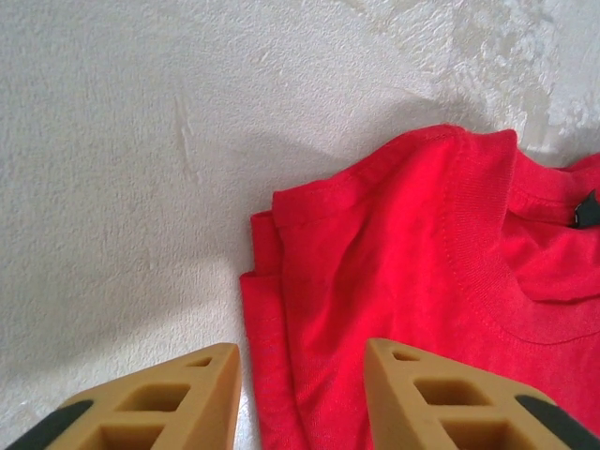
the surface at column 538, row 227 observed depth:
16.5 centimeters.
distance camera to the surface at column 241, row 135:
11.1 centimeters.
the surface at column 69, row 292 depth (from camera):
9.4 centimeters.
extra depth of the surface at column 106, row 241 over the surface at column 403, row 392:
3.1 centimeters.
